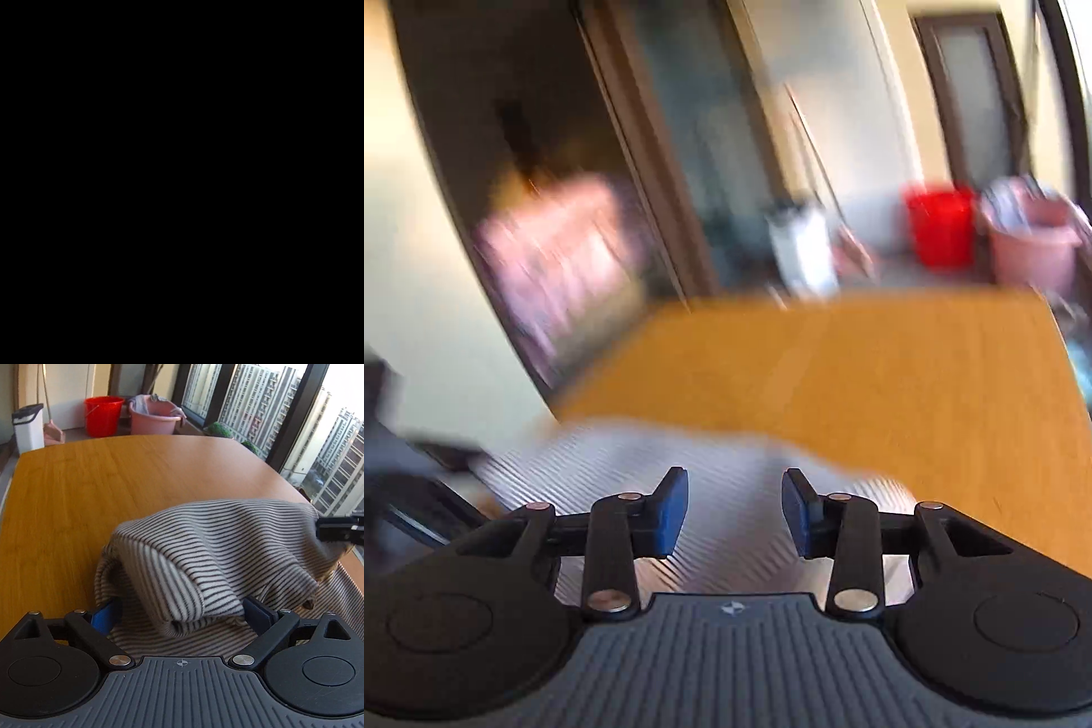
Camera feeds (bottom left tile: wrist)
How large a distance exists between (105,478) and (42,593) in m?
0.26

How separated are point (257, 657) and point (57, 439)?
1.86 m

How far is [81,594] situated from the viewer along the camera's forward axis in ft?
0.67

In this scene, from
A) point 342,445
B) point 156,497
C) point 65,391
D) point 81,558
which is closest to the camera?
point 81,558

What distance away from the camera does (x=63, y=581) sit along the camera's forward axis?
20.8 cm

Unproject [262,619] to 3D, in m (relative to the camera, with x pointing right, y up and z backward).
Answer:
(0.046, -0.042, -0.108)

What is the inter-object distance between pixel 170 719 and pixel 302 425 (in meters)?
1.09

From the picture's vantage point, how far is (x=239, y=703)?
1.72 inches

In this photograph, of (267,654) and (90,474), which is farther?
(90,474)

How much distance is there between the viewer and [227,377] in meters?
1.22

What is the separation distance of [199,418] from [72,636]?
78.71 inches

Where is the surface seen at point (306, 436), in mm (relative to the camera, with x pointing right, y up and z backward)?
(601, 529, -779)

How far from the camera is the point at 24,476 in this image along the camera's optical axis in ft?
1.04

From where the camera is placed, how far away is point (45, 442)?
1.26 m

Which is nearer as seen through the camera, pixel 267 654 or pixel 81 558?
pixel 267 654

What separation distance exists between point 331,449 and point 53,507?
109.5cm

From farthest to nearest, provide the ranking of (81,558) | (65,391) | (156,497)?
(65,391), (156,497), (81,558)

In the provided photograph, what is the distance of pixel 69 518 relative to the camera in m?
0.28

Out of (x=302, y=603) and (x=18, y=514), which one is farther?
(x=18, y=514)

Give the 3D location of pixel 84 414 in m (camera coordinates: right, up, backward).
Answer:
(-0.857, 1.162, -1.425)

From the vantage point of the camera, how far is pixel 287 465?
89.8 cm

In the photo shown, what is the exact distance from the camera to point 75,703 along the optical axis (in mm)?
40
